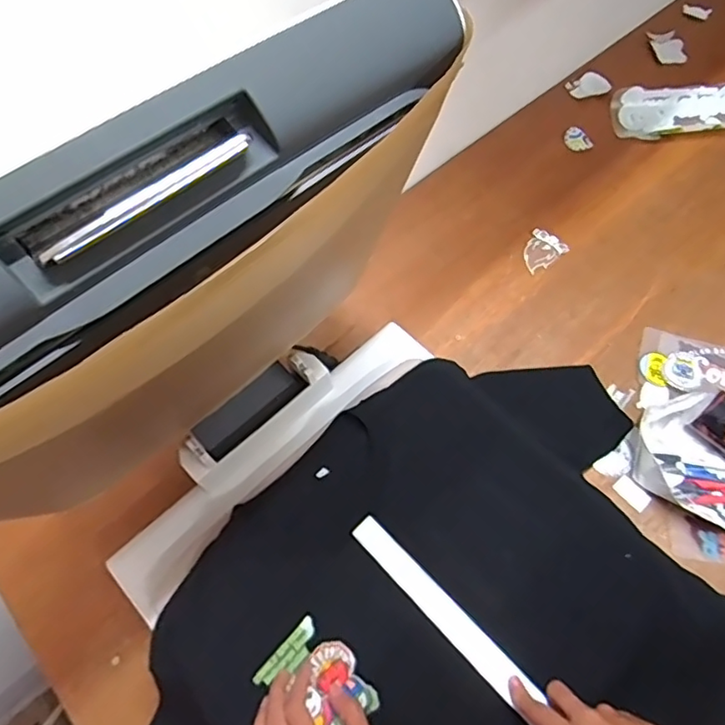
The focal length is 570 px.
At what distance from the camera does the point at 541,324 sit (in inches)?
33.02

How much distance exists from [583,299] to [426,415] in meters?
0.375

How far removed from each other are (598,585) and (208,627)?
388mm

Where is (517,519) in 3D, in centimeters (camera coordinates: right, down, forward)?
(16.8, 16.6, 61.0)

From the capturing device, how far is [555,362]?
0.807 meters

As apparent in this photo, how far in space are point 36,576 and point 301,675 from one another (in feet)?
1.173

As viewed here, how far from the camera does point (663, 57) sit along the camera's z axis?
1.092m

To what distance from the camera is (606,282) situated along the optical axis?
0.871 metres

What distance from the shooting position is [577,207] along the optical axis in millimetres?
946

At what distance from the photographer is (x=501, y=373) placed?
2.624 ft

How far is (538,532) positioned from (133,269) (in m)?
0.485

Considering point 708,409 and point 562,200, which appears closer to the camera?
point 708,409

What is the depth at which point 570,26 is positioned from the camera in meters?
1.060

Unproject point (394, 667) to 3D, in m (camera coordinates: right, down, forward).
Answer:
(0.041, 0.347, 0.685)

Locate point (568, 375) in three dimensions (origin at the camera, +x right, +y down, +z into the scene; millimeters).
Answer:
(296, 17, 792)

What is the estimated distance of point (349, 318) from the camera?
0.865m

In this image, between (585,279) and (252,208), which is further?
(585,279)

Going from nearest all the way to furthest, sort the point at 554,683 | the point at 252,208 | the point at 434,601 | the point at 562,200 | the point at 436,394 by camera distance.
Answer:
the point at 252,208, the point at 554,683, the point at 434,601, the point at 436,394, the point at 562,200

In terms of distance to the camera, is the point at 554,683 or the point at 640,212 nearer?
the point at 554,683

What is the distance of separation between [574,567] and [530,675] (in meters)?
0.111

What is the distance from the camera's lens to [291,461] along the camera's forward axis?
2.190 feet

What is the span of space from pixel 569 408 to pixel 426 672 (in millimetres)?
369

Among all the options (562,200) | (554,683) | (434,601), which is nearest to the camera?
(554,683)
